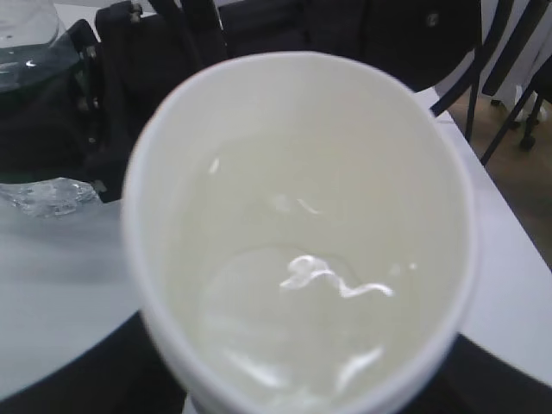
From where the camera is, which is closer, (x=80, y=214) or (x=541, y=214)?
(x=80, y=214)

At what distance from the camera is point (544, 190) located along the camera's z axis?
131.8cm

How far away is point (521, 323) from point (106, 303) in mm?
196

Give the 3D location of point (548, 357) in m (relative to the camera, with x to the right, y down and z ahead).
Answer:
(0.124, 0.075, 0.194)

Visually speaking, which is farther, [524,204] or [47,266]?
[524,204]

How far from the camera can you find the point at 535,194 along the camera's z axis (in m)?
1.299

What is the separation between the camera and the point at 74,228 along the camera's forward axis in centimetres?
22.5

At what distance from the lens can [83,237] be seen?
0.221m

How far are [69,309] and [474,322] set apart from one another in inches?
7.36

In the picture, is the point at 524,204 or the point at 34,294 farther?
the point at 524,204

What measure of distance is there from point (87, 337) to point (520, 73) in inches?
65.90

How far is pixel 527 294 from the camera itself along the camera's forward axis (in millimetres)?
221

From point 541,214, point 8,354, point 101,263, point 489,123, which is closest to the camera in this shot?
point 8,354

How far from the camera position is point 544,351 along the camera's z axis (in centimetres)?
19.6

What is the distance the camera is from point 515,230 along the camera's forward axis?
10.17 inches

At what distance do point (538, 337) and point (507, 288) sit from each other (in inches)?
1.12

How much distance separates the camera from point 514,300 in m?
0.217

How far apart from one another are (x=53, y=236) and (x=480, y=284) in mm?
222

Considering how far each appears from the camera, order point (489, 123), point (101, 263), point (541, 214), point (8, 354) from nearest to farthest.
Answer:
point (8, 354)
point (101, 263)
point (541, 214)
point (489, 123)

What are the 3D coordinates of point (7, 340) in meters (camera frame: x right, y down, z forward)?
(-0.110, 0.060, 0.175)

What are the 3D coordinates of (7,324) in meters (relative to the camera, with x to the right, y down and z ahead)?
(-0.113, 0.055, 0.180)

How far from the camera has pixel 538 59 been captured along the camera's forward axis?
1.415 m

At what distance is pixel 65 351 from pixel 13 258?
0.204 feet
